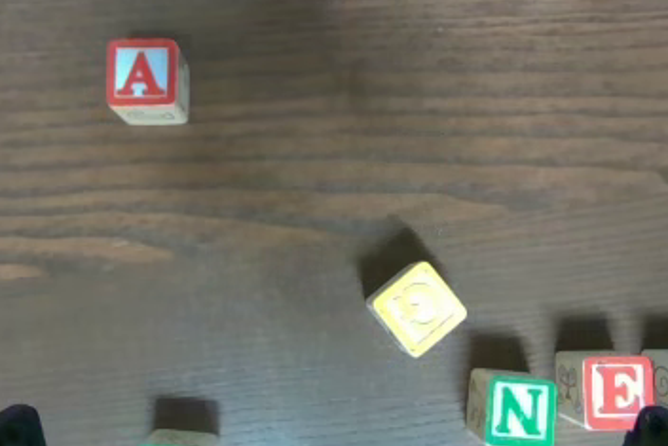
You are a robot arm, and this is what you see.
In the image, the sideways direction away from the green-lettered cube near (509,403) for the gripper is left.
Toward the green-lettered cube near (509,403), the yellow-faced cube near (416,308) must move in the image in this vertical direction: down.
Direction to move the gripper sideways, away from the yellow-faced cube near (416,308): left.
